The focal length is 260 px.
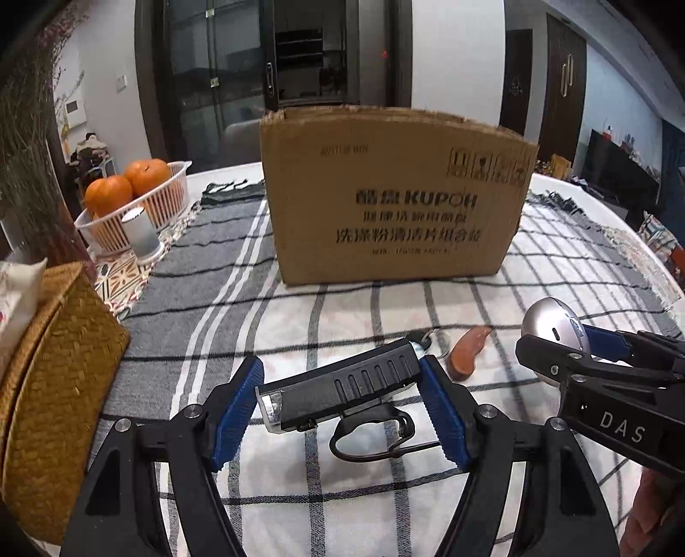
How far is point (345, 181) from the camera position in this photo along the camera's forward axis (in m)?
0.177

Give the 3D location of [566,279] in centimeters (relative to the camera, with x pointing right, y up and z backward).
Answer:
(29.7, 1.5, -25.0)

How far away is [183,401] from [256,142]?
63.6 centimetres

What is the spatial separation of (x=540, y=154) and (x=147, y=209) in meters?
3.129

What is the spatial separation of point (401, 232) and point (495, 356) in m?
0.130

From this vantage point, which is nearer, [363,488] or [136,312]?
[363,488]

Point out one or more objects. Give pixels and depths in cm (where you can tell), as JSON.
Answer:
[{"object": "small metal cylinder", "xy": [141, 234], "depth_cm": 27.1}, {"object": "black bar-shaped light", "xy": [343, 388], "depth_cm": 10.2}, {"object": "woven straw box", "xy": [52, 373]}, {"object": "printed cardboard box", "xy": [396, 202], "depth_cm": 18.9}, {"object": "checked cloth", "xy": [343, 317], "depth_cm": 22.2}]

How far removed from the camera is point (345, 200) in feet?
0.614

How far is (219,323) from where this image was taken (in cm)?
21.8

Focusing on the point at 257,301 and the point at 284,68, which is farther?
the point at 284,68

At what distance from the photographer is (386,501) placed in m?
0.116

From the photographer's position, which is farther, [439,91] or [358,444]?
[439,91]

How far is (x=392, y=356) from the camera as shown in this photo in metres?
0.109

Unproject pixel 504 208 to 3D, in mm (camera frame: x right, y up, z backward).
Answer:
(146, 74, -192)

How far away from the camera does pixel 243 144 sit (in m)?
0.577

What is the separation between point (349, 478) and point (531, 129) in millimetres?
3220

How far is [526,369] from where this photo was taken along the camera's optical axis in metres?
0.172

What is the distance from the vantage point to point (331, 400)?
10.0 centimetres
